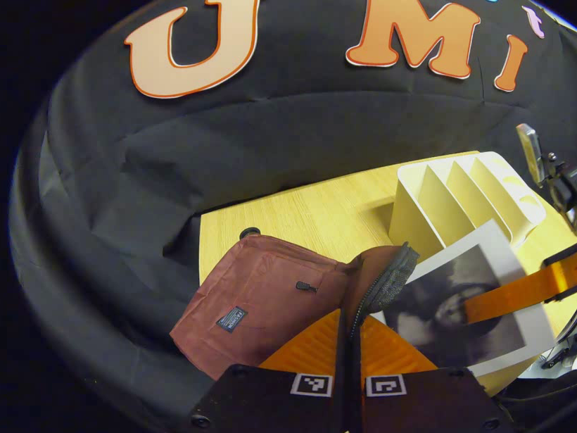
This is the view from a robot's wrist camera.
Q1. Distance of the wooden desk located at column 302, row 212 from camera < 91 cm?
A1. Yes

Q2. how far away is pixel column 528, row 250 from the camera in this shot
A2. 33.4 cm from the camera.

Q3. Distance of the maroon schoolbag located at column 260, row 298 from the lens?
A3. 35.8 cm or so.

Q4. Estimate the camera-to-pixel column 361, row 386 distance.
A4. Estimated at 5.9 cm.

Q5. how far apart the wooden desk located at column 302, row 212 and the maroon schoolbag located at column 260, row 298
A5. Estimated: 31.7 cm.

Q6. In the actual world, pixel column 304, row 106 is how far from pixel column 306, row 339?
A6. Looks like 49.2 cm.

